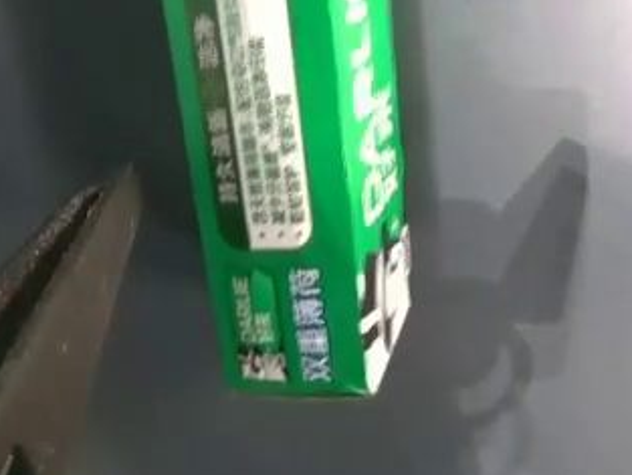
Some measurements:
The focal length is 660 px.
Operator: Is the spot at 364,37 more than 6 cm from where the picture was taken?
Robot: yes
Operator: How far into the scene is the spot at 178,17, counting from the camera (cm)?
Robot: 12.7 cm
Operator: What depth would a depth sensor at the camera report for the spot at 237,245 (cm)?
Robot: 13.4 cm
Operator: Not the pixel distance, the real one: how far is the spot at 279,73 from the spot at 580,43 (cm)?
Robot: 7.4 cm
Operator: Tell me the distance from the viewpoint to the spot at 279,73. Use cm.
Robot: 12.5 cm
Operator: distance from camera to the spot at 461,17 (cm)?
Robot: 15.5 cm
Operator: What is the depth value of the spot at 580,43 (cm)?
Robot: 15.0 cm
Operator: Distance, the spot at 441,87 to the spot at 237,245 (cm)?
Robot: 6.5 cm
